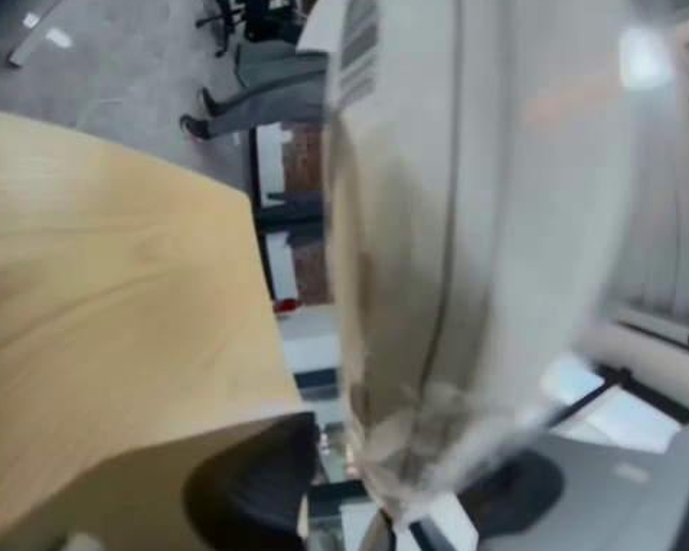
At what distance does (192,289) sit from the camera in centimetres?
23.0

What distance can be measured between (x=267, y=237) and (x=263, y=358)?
232.2cm

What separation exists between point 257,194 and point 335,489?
273.8 cm

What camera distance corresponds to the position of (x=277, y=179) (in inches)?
97.26

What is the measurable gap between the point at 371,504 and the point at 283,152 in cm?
308.9

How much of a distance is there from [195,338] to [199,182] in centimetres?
20.4

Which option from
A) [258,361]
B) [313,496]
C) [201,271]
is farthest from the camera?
[313,496]

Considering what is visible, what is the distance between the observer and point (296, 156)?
2458 millimetres

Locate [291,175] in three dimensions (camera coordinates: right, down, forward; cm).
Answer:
(-62.6, -117.1, 248.1)

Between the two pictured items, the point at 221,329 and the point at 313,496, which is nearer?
the point at 221,329

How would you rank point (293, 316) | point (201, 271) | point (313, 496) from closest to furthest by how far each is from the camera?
point (201, 271) → point (313, 496) → point (293, 316)

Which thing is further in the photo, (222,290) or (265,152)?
(265,152)

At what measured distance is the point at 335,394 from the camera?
148.8 cm

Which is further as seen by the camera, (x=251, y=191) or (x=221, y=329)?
(x=251, y=191)

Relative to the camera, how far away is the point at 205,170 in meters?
1.481

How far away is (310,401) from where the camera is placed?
148.9 cm

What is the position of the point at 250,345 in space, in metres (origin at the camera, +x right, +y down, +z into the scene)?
(-0.162, 0.114, 0.346)

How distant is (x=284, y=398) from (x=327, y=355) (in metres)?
1.119

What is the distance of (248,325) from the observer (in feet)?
1.182

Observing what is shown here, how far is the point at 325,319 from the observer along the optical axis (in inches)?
76.81

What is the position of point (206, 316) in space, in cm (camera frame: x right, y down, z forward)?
(-17.0, 4.6, 24.7)

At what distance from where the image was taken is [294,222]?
7.618 feet

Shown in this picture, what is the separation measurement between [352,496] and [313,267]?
224.9 cm
